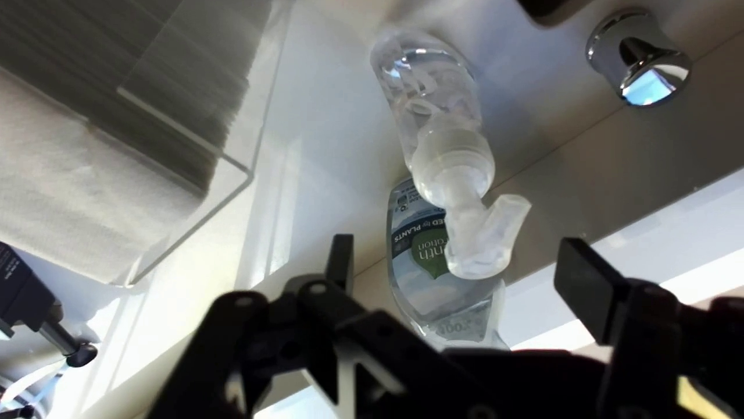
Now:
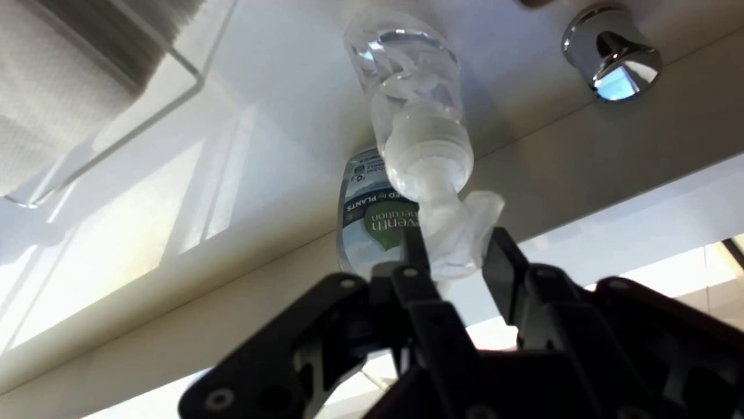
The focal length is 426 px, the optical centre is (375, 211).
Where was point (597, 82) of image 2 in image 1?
[625, 90]
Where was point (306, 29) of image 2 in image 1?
[336, 80]
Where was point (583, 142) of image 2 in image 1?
[623, 146]
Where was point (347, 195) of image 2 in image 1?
[394, 226]
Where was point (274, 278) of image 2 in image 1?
hidden
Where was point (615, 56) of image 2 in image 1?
[641, 63]
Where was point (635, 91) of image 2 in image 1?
[670, 90]
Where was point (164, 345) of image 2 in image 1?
hidden
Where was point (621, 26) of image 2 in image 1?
[643, 31]
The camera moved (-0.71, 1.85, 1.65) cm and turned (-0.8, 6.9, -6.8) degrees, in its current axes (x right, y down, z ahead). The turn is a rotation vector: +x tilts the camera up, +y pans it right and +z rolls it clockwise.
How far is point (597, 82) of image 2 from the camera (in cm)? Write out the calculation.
Same point in image 1: (625, 90)
Lens distortion: small
With the camera's turn undone = (625, 90) rotated by (0.8, -6.9, 6.8) degrees = (573, 117)
Parallax in y = 117 - 82 = 35 px
Pixels from centre = 117 - 211 = -94 px
Depth = (focal length × move down - pixels from centre × move ahead) / parallax = (426 × 1.85 - (-94) × 1.65) / 35 = (788.1 - (-155.1)) / 35 = 943.2 / 35 = 26.9 cm
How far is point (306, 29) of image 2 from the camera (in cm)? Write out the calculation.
Same point in image 1: (336, 80)
Lens distortion: small
With the camera's turn undone = (336, 80) rotated by (0.8, -6.9, 6.8) degrees = (300, 64)
Parallax in y = 64 - 29 = 35 px
Pixels from centre = 64 - 211 = -147 px
Depth = (focal length × move down - pixels from centre × move ahead) / parallax = (426 × 1.85 - (-147) × 1.65) / 35 = (788.1 - (-242.55)) / 35 = 1030.65 / 35 = 29.4 cm
